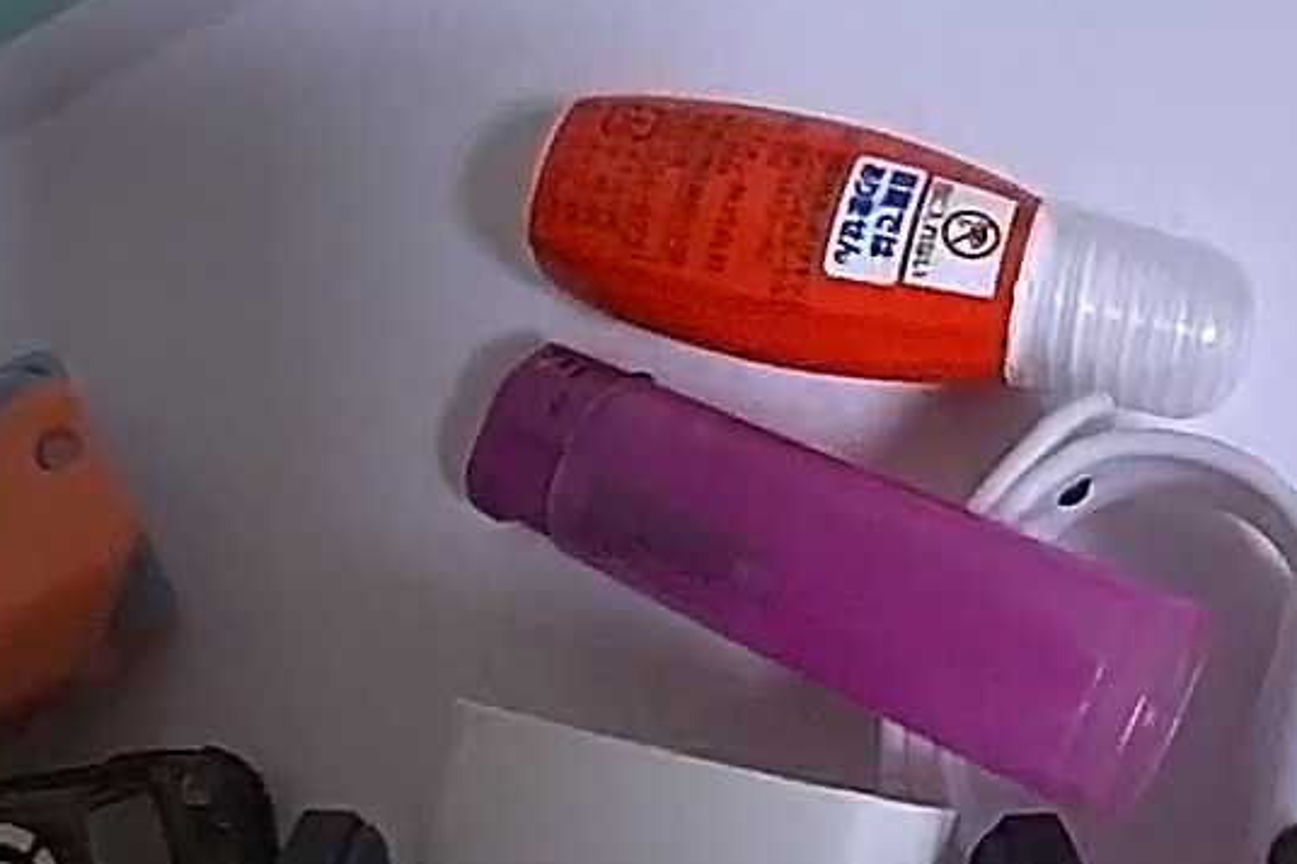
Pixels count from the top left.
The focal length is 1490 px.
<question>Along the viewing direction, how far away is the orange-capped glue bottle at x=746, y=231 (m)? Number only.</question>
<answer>0.150</answer>
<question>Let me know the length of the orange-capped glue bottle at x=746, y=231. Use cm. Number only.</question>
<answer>7.5</answer>
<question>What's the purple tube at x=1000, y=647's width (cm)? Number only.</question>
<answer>1.9</answer>
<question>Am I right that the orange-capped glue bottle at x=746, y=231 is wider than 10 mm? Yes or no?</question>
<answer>Yes.</answer>
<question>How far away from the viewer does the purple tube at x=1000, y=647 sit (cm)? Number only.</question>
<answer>12.1</answer>
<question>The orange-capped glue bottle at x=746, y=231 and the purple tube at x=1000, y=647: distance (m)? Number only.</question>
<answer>0.052</answer>
